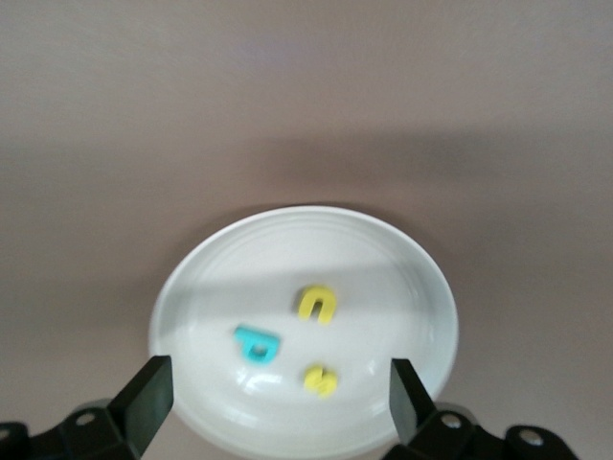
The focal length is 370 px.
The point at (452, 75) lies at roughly 21.9 centimetres from the camera.
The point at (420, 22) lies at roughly 20.8 centimetres from the camera.
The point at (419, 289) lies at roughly 25.2 centimetres from the camera.
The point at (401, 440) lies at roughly 12.8 centimetres from the camera.
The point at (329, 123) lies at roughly 22.4 centimetres from the camera.
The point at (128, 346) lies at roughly 27.1 centimetres from the camera.
